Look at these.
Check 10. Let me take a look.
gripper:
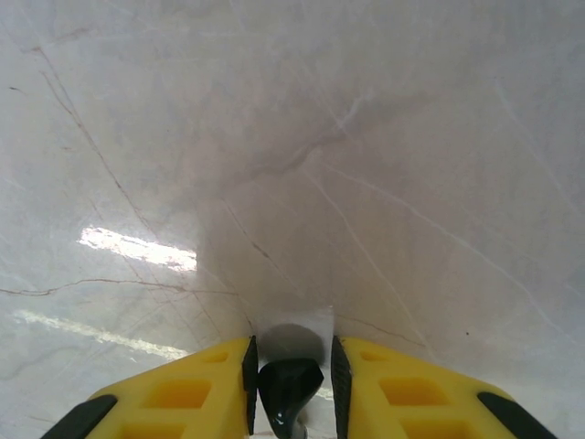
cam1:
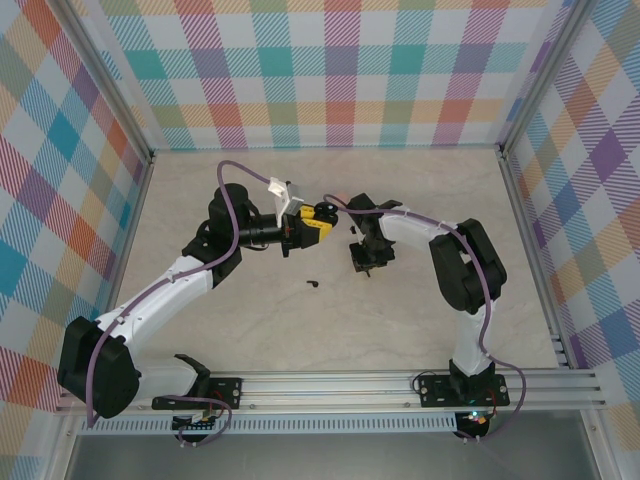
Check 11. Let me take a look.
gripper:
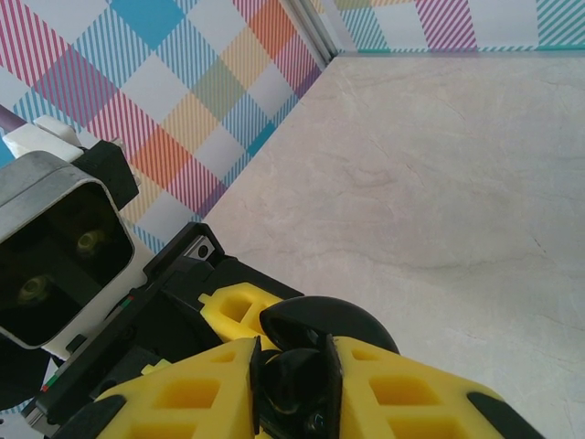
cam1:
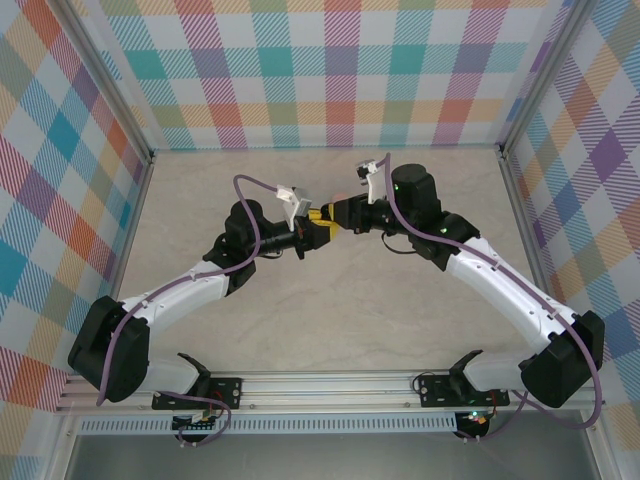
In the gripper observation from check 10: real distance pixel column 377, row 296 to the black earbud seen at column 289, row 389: 3 centimetres
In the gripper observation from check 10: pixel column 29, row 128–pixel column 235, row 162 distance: 4 centimetres
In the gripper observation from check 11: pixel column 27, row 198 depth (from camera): 9 centimetres
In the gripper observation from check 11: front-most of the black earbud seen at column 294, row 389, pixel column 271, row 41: the black earbud seen at column 294, row 389
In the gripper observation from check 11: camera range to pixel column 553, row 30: 47 centimetres
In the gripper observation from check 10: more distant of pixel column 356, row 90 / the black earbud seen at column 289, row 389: the black earbud seen at column 289, row 389
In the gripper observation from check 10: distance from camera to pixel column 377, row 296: 8 centimetres
